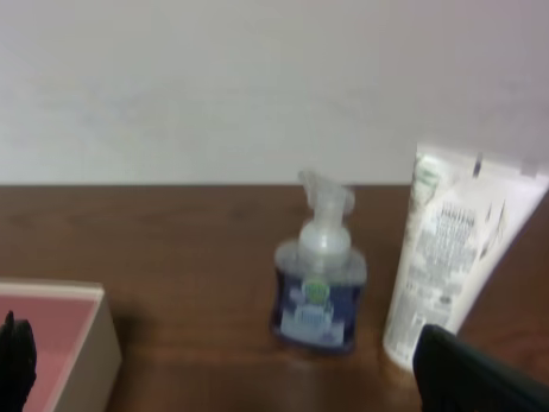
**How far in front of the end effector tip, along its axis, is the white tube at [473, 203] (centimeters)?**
15.6 cm

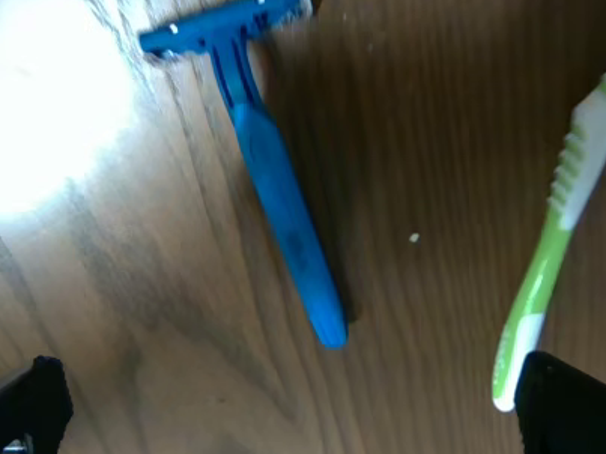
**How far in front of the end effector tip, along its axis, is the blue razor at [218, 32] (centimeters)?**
5.1 cm

